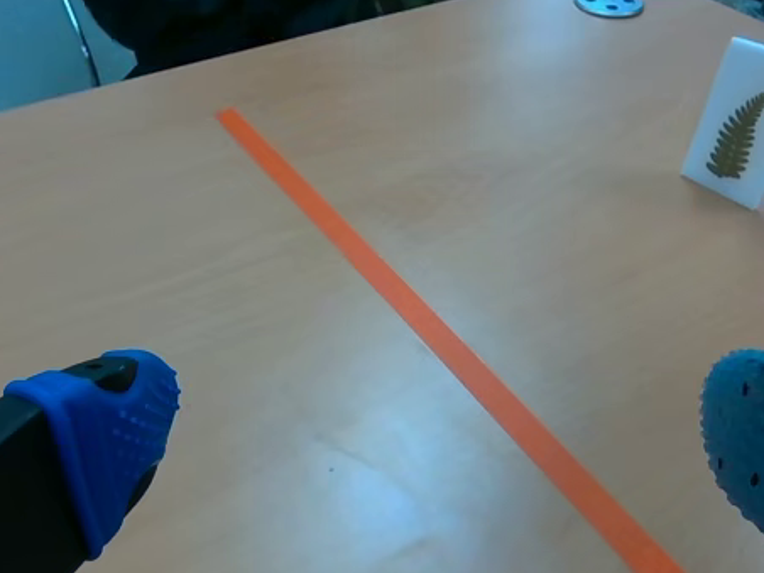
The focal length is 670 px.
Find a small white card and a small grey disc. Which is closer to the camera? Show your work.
Small white card: at (753, 120), depth ≈ 43.6 cm
Small grey disc: at (611, 2), depth ≈ 68.9 cm
Comparison: 43.6 < 68.9
Answer: small white card
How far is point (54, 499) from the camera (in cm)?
8.6
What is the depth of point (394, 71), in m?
0.587
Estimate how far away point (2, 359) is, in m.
0.371
